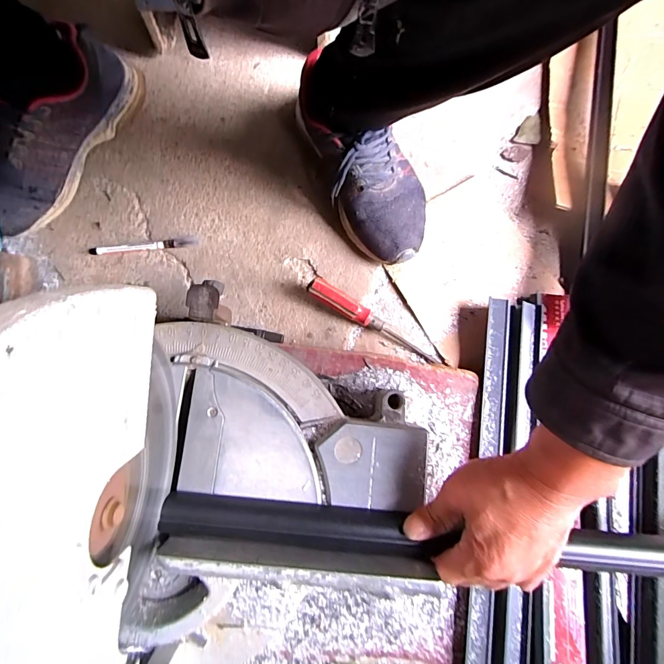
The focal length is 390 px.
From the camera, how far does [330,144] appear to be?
1.494 ft

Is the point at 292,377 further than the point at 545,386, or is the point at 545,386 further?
the point at 292,377

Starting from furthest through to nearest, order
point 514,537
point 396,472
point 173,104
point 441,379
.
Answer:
point 173,104
point 441,379
point 396,472
point 514,537

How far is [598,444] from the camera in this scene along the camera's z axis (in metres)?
0.246

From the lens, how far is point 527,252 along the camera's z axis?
1.714 feet

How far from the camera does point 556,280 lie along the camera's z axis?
51.1cm

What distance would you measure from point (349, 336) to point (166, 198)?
0.317 metres

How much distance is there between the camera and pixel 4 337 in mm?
149

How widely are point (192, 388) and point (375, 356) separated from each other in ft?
0.681

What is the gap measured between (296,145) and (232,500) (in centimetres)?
47.0

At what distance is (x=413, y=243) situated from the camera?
48.9cm

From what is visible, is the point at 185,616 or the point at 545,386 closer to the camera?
the point at 545,386

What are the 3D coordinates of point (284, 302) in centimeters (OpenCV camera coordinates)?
(-6.2, -3.8, 50.6)

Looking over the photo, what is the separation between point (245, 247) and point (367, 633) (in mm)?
472

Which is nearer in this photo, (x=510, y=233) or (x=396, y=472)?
(x=396, y=472)

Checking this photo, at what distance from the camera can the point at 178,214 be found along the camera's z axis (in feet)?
1.745

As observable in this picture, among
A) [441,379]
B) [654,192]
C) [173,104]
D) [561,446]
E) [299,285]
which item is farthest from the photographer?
[173,104]

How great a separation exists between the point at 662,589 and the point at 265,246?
0.587 m

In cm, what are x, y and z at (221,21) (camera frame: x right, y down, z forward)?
(-16.8, -47.3, 59.1)

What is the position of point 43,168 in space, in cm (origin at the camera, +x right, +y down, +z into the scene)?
(-36.1, -20.4, 48.5)

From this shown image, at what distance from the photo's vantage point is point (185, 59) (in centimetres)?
58.1

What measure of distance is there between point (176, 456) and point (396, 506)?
0.212 m

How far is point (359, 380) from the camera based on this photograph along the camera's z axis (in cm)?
45.7
